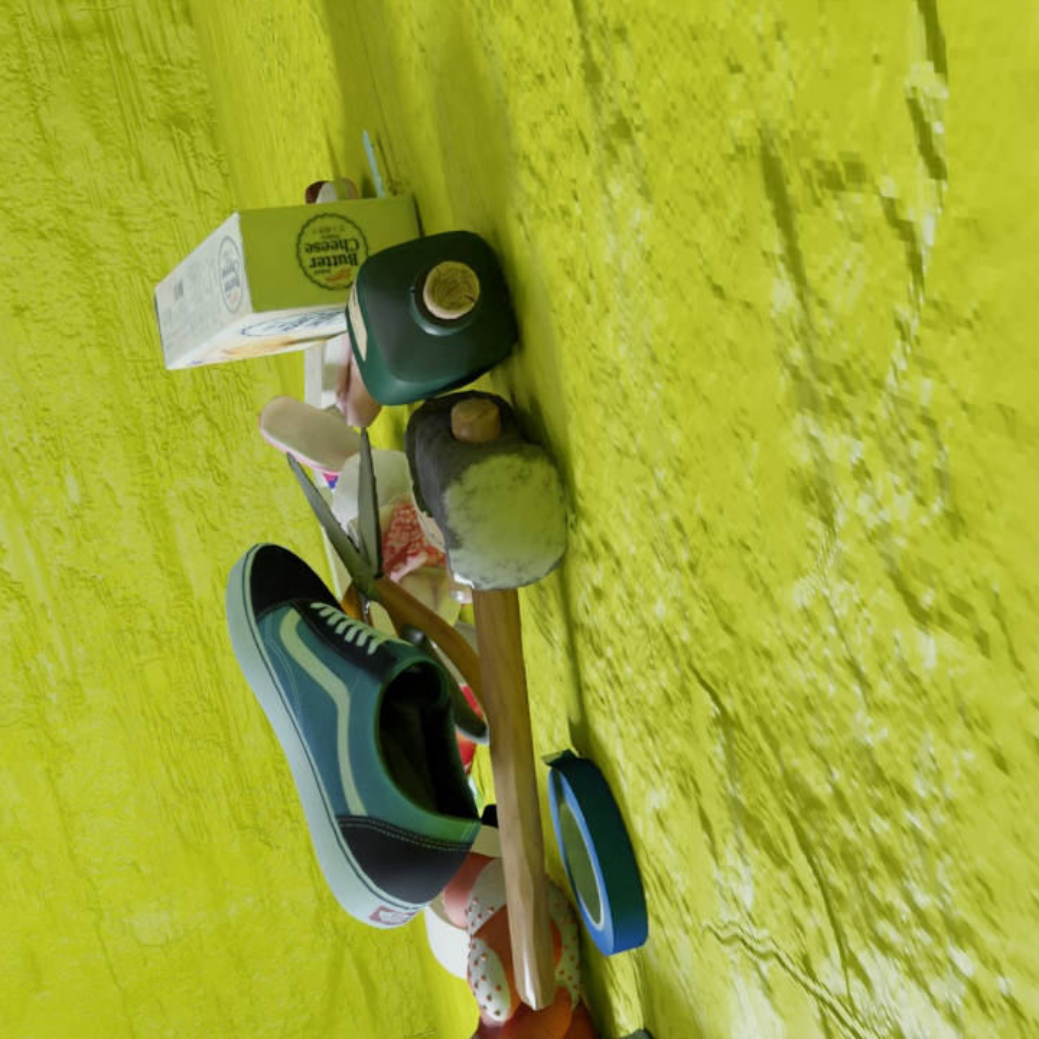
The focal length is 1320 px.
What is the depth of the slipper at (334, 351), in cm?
95.4
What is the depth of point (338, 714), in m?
0.641
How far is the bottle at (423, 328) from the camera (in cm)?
57.5
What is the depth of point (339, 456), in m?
0.787
